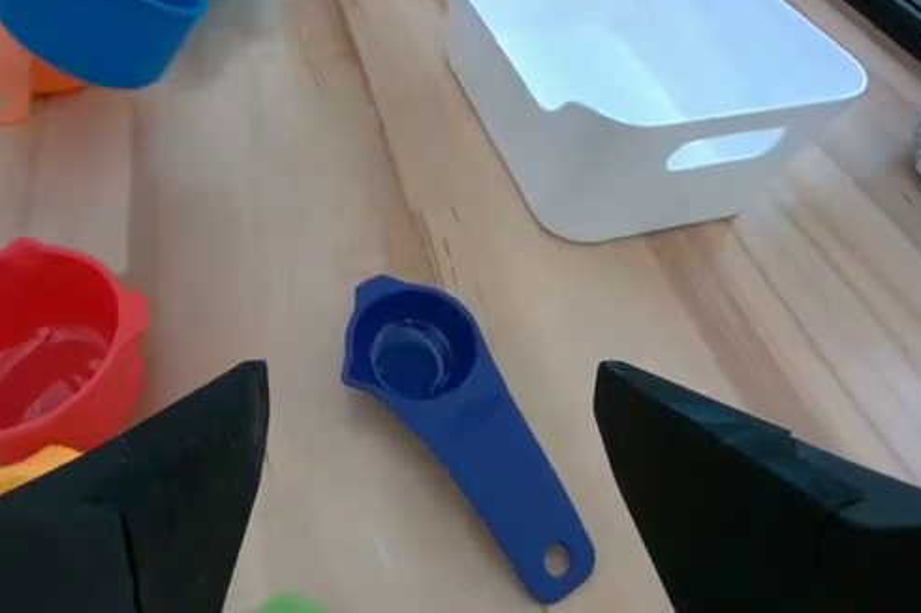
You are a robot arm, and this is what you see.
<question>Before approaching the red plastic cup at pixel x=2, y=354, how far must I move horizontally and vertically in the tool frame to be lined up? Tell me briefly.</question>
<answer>You'd move 16.4 centimeters left and 5.8 centimeters down.</answer>
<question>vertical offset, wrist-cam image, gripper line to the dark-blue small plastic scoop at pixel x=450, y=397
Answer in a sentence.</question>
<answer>To line the gripper up with the dark-blue small plastic scoop at pixel x=450, y=397 in its own frame, it must move 6.8 centimeters down.</answer>
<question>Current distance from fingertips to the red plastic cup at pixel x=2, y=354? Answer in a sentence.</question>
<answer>The distance separating the red plastic cup at pixel x=2, y=354 from the fingertips is 21.1 centimeters.</answer>
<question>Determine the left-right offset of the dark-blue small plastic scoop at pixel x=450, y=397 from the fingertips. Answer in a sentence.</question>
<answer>Lining my fingers up with the dark-blue small plastic scoop at pixel x=450, y=397 takes a sideways move of 1.3 centimeters right.</answer>
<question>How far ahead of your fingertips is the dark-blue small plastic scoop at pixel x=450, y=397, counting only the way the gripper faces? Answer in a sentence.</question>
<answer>The remaining forward travel before the fingers are even with the dark-blue small plastic scoop at pixel x=450, y=397 is 10.4 centimeters.</answer>
